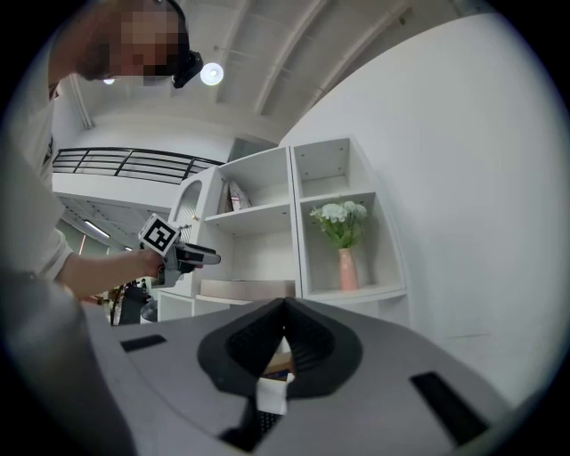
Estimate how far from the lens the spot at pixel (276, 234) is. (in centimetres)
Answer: Approx. 67.0 centimetres
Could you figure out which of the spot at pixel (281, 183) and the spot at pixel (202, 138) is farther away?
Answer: The spot at pixel (202, 138)
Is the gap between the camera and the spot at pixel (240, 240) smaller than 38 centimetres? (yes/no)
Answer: No
